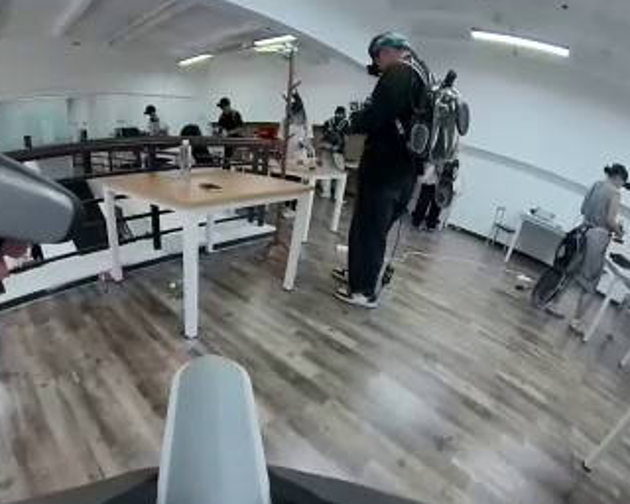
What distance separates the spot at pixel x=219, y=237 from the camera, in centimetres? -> It's about 290 centimetres away.
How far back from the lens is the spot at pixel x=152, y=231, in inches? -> The spot at pixel x=152, y=231 sits about 88 inches away.
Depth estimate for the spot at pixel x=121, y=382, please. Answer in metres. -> Estimated at 1.05 metres.
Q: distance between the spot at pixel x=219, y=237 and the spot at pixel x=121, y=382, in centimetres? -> Roughly 199 centimetres in a straight line.
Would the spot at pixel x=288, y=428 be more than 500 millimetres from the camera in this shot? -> yes
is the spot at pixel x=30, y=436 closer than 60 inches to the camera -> yes
